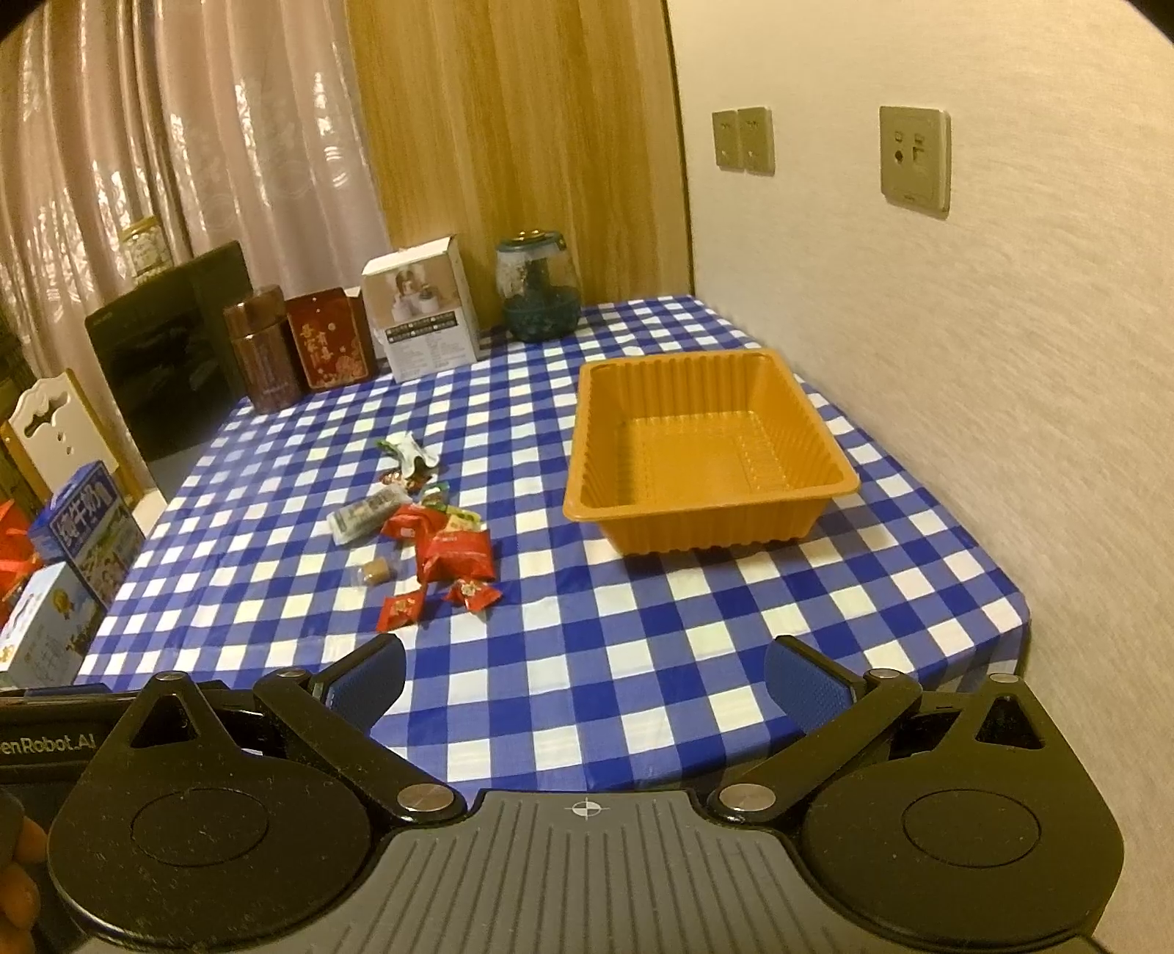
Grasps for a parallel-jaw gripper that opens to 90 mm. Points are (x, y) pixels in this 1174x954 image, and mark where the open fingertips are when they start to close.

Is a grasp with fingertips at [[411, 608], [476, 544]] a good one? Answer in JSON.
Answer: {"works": false, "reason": "too_narrow"}

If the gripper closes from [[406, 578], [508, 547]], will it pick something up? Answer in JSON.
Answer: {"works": true}

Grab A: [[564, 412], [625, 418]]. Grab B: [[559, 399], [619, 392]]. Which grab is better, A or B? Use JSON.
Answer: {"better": "A", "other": "off_balance"}

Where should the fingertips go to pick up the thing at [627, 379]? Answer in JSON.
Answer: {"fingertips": [[566, 440], [619, 438]]}

